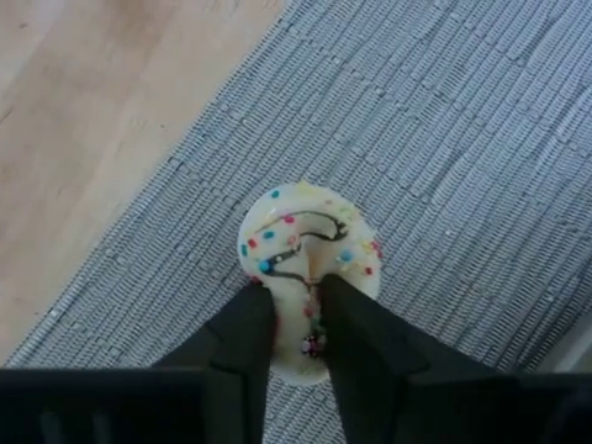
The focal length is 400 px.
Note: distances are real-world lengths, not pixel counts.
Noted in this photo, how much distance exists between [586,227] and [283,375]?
10.3 cm

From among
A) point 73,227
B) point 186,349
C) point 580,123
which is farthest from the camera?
point 580,123

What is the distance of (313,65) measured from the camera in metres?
0.123

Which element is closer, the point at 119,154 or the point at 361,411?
the point at 361,411

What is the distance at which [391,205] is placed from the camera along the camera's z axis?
0.122 m

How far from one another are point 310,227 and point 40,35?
3.91 inches

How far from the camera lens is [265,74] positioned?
0.396 feet

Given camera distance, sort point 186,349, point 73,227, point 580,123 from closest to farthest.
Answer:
1. point 186,349
2. point 73,227
3. point 580,123

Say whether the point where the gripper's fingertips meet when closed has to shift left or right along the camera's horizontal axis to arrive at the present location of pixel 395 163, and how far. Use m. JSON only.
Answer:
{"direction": "right", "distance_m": 0.029}

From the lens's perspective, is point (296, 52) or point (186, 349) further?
point (296, 52)

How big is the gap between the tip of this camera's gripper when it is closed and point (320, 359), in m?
0.018

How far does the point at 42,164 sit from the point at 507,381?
4.85 inches

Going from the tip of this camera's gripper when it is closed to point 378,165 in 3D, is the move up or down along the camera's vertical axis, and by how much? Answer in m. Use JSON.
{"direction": "up", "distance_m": 0.037}

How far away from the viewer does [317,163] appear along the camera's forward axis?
120mm

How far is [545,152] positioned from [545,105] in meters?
0.015

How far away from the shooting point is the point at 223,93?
0.119m

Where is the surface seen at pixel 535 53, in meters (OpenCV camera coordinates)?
(0.075, -0.053, 0.131)

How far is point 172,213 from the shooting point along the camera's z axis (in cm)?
11.4

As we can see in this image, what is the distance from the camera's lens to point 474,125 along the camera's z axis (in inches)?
5.01

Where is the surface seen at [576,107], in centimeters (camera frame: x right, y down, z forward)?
(8.7, -3.6, 13.2)

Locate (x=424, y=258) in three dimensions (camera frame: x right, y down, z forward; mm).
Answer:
(38, 11, 122)

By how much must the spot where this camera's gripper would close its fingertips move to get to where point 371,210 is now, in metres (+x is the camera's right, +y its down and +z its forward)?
(0.021, -0.024, 0.012)

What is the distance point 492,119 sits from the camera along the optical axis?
0.128 m

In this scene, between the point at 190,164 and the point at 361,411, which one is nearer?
the point at 361,411

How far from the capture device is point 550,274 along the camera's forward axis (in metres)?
0.126

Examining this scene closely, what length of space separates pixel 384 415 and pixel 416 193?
75 millimetres

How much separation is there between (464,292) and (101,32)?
134mm
